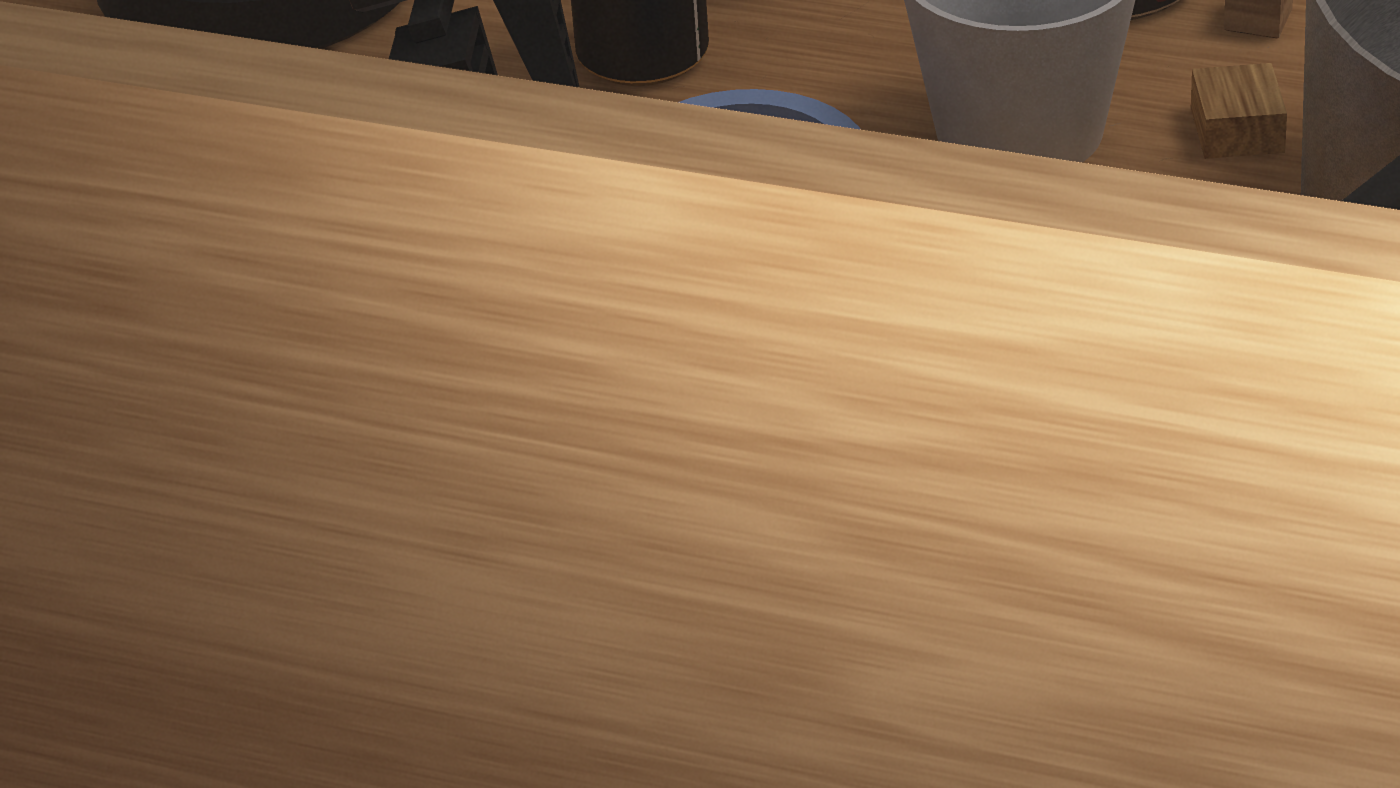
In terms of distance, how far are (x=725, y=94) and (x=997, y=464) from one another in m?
0.72

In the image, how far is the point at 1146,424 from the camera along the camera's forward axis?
0.64 meters

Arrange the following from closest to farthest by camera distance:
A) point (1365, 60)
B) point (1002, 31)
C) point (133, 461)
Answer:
point (133, 461)
point (1365, 60)
point (1002, 31)

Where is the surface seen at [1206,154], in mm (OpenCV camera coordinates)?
(190, -90, 1352)

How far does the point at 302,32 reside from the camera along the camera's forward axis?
143.3 centimetres

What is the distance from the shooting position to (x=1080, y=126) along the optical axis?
52.67 inches

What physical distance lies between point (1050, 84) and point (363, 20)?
298 millimetres

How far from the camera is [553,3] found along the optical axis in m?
1.03

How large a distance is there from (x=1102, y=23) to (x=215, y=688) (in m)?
0.62

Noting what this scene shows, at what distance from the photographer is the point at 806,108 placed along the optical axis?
4.434 feet

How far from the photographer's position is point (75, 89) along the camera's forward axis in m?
0.68

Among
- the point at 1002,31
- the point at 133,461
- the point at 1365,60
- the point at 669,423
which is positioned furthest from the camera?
the point at 1002,31

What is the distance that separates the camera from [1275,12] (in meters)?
1.40

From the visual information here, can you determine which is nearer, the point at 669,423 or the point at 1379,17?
the point at 669,423

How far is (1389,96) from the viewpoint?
1192 millimetres

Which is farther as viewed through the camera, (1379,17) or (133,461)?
(1379,17)

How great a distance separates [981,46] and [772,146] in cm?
67.1

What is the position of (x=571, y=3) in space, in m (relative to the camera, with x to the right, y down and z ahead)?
(-0.050, -0.153, 1.408)

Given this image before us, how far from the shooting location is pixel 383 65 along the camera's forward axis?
2.197ft

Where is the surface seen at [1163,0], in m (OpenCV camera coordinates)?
(0.184, -0.156, 1.424)

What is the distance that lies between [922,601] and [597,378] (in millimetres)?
75
